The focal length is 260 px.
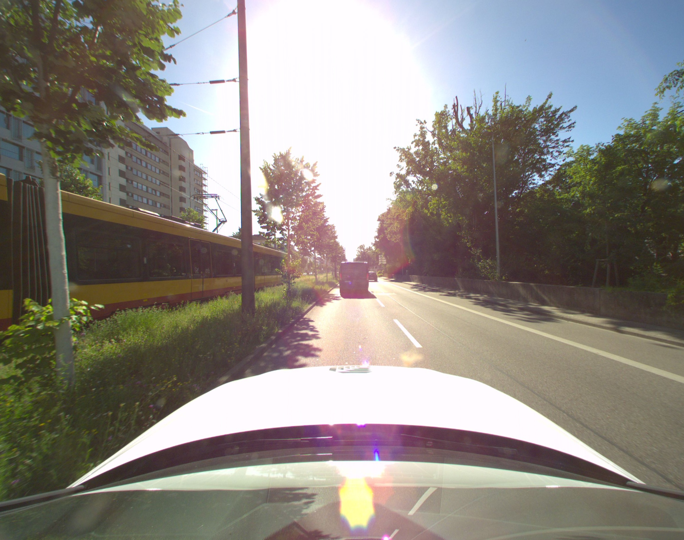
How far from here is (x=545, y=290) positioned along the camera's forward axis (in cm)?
971

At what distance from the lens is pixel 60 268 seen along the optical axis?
2905 millimetres

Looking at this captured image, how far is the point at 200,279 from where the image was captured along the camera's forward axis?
34.5 ft

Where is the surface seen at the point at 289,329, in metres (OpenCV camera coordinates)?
(-1.50, 1.56, 6.64)

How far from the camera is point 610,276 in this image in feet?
35.4

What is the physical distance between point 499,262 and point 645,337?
8733 mm

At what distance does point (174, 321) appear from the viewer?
6.60 meters

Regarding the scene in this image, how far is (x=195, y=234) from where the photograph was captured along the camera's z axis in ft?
34.1

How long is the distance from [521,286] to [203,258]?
13.7 m

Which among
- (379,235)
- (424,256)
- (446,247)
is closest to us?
(446,247)

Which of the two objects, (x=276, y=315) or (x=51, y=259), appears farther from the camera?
(x=276, y=315)

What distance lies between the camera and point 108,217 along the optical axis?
263 inches

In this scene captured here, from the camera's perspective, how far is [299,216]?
42.4 ft

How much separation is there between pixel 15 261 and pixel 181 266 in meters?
4.66

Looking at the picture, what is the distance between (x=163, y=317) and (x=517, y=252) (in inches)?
763

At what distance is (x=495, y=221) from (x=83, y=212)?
1884 centimetres

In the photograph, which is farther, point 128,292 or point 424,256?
point 424,256

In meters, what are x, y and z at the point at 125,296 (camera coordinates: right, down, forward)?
(-6.09, 0.77, 7.04)

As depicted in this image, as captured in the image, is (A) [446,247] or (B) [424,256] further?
(B) [424,256]

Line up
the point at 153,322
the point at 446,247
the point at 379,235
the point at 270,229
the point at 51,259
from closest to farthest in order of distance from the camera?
the point at 51,259 → the point at 153,322 → the point at 270,229 → the point at 446,247 → the point at 379,235

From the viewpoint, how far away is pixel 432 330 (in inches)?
254

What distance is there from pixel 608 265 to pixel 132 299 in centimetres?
1616

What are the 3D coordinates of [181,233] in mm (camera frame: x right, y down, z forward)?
(-6173, -1301, 9544)
